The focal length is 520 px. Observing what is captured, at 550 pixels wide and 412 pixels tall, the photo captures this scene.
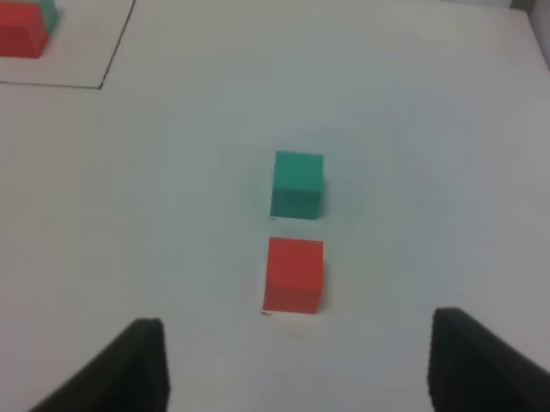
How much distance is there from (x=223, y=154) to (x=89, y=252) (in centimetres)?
15.0

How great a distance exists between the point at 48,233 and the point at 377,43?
423 mm

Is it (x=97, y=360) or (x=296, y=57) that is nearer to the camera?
(x=97, y=360)

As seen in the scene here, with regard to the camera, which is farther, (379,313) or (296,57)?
(296,57)

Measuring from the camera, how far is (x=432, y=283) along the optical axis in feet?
1.362

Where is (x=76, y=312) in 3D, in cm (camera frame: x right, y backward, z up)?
(-14.1, -37.5, -7.5)

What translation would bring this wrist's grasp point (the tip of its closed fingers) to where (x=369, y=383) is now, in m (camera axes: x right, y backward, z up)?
(0.062, -0.241, -0.090)

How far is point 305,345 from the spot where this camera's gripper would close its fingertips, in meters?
0.264

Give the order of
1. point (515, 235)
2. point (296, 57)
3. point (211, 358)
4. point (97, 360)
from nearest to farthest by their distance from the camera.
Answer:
point (97, 360) < point (211, 358) < point (515, 235) < point (296, 57)

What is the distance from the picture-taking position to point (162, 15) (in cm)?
61.7

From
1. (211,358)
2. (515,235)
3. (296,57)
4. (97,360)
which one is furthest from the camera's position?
(296,57)

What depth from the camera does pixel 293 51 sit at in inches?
23.46

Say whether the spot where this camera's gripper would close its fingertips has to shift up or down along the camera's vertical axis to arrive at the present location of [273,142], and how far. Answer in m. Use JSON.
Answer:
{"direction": "up", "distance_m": 0.096}

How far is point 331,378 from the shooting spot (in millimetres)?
361

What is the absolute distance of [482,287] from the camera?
16.39 inches

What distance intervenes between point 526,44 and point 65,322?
60.0 cm

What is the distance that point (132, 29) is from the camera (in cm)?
59.5

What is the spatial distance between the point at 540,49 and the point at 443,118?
207 millimetres

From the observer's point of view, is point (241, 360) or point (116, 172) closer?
point (241, 360)

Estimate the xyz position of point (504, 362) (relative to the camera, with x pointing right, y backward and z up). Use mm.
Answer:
(47, -106, -31)

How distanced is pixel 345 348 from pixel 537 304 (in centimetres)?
16.1

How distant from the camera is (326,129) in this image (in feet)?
1.703

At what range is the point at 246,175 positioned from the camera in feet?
1.545

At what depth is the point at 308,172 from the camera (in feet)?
1.388

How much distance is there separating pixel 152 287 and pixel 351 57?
0.360 m

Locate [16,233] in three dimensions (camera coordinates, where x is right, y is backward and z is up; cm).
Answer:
(-20.2, -41.2, -1.9)

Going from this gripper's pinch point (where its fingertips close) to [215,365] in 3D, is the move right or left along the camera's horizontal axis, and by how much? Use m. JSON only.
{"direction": "left", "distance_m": 0.045}
